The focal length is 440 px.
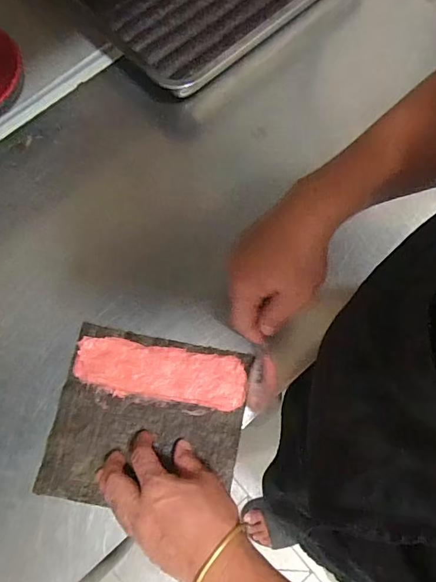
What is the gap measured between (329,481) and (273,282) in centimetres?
16.5

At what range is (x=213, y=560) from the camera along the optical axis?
34.7 cm

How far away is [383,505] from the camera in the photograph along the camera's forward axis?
23.7 cm

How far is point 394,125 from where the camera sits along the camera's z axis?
365 mm

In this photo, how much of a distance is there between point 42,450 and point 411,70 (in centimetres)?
67.9

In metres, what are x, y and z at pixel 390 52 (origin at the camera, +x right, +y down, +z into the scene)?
(0.243, -0.334, 0.631)

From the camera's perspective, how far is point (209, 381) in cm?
47.3

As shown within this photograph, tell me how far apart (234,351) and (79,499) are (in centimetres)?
22.4

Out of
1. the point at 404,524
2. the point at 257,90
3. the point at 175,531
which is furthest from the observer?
the point at 257,90

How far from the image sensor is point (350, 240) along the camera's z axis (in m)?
0.529

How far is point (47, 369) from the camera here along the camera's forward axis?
1.627ft

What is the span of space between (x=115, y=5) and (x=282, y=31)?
22.9cm

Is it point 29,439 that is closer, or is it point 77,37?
point 29,439

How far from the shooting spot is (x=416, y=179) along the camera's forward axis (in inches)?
14.80

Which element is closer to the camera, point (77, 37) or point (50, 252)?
point (50, 252)

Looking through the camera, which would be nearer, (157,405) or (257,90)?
(157,405)

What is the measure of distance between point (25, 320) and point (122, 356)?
12.9 centimetres

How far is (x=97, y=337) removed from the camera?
495 millimetres

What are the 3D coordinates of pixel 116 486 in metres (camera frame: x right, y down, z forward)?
(-0.095, 0.183, 0.408)

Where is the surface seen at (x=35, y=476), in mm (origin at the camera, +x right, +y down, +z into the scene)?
(-190, 195, 457)

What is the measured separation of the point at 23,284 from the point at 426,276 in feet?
1.446

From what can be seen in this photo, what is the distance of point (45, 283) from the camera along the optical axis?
53.5 cm

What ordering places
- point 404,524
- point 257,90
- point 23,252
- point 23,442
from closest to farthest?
point 404,524 → point 23,442 → point 23,252 → point 257,90
